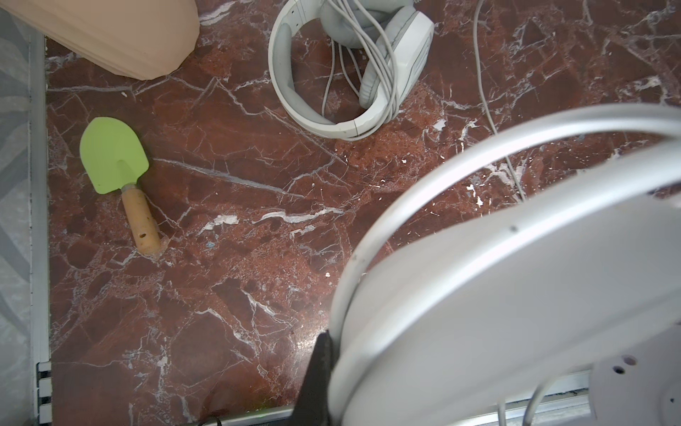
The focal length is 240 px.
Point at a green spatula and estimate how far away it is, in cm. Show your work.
Location: (114, 160)
Opposite edges: (95, 118), (156, 254)
Size in pixels = sqrt((156 - 95)^2 + (254 - 118)^2) = 149 px
True size ≈ 19.8 cm
Depth = focal length * true size / size in pixels = 240 * 19.8 / 149 = 31.9 cm
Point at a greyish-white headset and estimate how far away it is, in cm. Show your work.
Location: (384, 27)
Opposite edges: (269, 70), (421, 70)
Size in pixels = 421 - 269 = 152 px
True size ≈ 18.9 cm
Depth = focal length * true size / size in pixels = 240 * 18.9 / 152 = 29.8 cm
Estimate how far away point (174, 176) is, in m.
0.327
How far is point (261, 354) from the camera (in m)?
0.317
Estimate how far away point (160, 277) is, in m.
0.315
